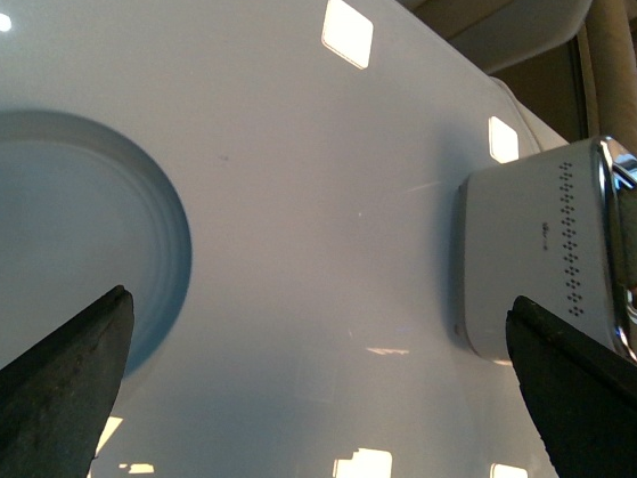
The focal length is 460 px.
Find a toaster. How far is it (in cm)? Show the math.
Pixel: (544, 229)
Opposite edges: (460, 250), (627, 250)
Size in pixels = 627 - 460 = 167 px
True size ≈ 17.6 cm
Depth = focal length * true size / size in pixels = 460 * 17.6 / 167 = 48.5 cm
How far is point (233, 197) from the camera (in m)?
0.425
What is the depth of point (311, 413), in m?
0.417
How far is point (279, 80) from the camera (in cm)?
50.2
